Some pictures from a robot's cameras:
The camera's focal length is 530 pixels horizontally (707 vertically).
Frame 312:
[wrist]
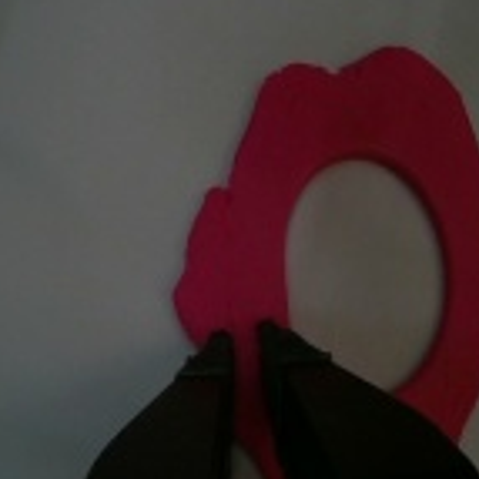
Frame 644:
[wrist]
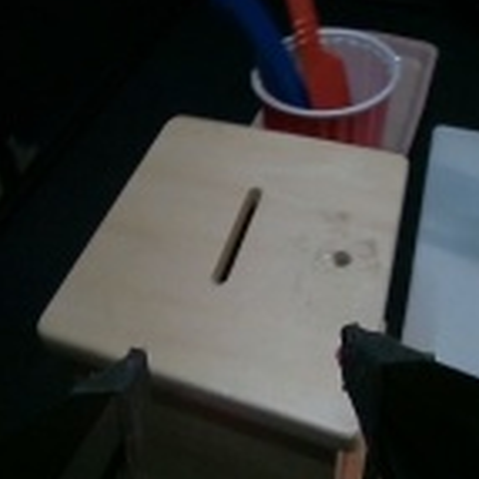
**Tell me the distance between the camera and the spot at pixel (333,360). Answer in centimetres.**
23.8 cm

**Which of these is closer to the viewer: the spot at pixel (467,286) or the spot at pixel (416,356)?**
the spot at pixel (416,356)

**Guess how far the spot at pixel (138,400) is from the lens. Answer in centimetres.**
13.3 cm

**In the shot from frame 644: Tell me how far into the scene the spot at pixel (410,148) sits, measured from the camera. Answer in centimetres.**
51.3 cm

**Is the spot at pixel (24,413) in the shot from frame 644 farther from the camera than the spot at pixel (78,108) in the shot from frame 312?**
yes

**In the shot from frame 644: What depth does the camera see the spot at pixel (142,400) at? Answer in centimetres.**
13.7 cm

